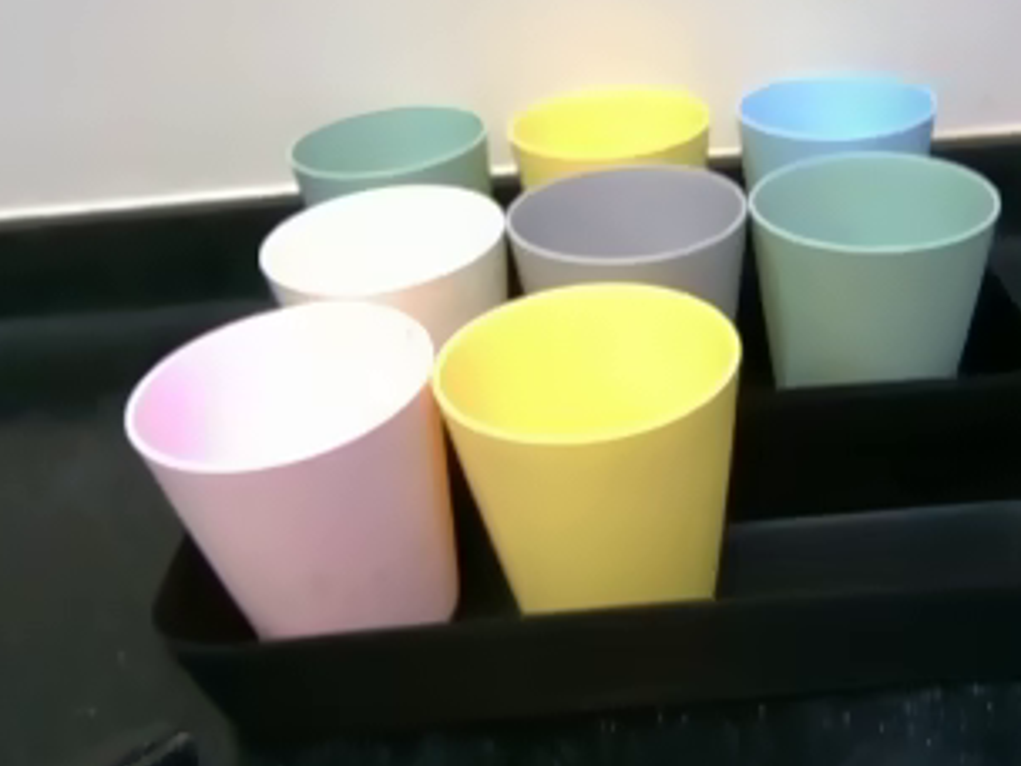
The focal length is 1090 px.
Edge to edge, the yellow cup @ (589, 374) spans 61 millimeters.
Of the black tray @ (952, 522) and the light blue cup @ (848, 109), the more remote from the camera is the light blue cup.
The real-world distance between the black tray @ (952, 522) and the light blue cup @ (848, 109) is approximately 192 millimeters.
